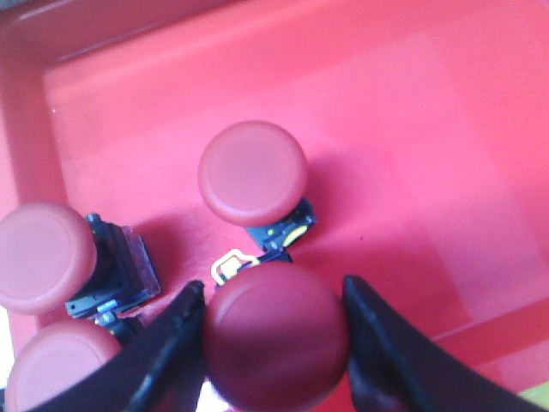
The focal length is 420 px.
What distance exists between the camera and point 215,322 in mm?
92

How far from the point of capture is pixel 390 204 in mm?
213

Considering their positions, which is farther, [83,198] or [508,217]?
[83,198]

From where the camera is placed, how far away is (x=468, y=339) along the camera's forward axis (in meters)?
0.18

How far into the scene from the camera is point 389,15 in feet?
0.80

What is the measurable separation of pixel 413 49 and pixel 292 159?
13.6cm

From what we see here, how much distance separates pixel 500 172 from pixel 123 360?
20.1 centimetres

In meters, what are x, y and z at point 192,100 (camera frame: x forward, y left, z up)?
(0.239, 0.045, 0.054)

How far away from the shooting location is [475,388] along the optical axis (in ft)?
0.21

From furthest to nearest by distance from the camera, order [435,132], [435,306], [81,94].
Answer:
1. [81,94]
2. [435,132]
3. [435,306]

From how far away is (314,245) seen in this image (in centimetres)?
21.0

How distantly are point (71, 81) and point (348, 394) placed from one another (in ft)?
0.79

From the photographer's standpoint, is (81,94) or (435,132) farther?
(81,94)

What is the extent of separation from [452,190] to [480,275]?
4.2 cm

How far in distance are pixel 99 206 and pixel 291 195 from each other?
129 millimetres

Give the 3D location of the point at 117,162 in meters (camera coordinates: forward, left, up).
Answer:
(0.232, 0.084, 0.018)

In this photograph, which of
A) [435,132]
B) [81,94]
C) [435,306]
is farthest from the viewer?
[81,94]

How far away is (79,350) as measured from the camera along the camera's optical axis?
13.0 cm

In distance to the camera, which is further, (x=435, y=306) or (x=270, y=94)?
(x=270, y=94)

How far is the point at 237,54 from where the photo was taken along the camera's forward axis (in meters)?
0.24

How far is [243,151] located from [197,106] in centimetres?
10.3

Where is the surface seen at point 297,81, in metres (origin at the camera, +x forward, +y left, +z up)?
(0.236, -0.014, 0.064)

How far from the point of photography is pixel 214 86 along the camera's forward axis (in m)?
0.24
